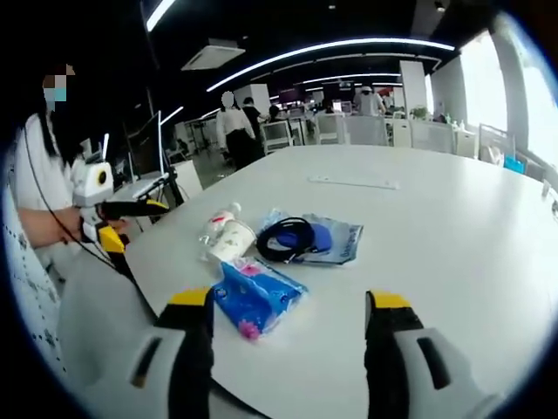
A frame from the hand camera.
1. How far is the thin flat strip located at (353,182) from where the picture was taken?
Around 55.4 centimetres
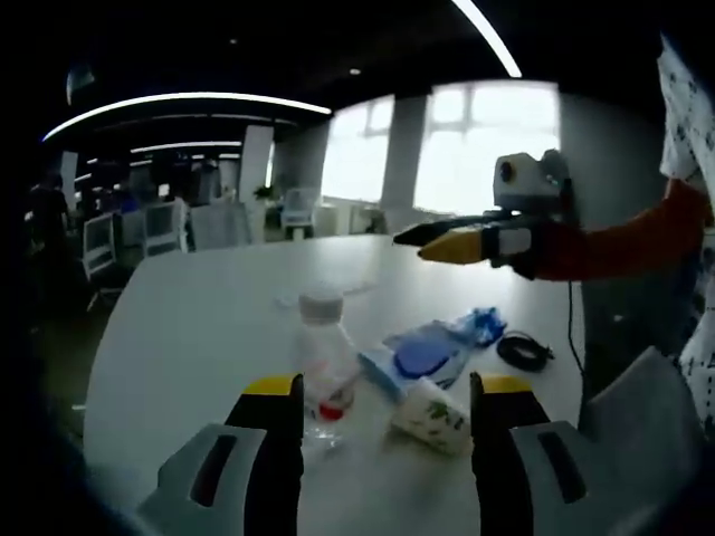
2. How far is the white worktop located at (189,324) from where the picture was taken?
Around 34.7 centimetres
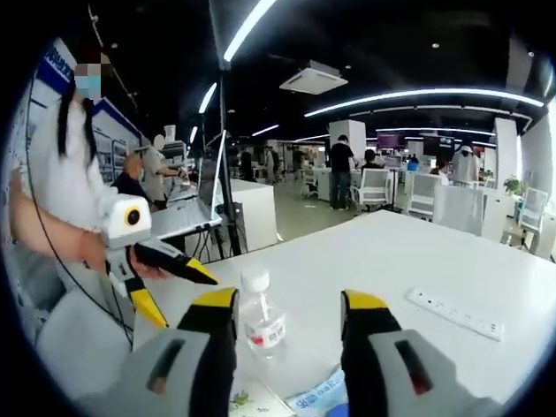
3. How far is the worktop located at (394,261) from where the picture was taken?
Around 46.2 centimetres
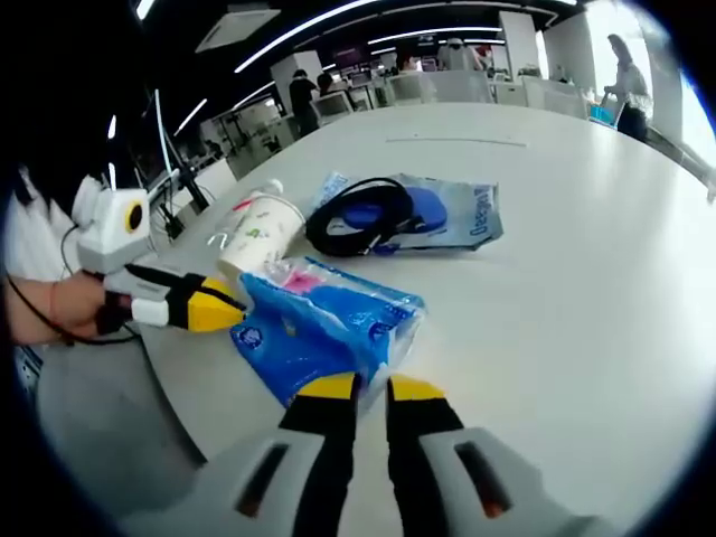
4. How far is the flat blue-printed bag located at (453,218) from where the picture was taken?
Around 20.6 centimetres
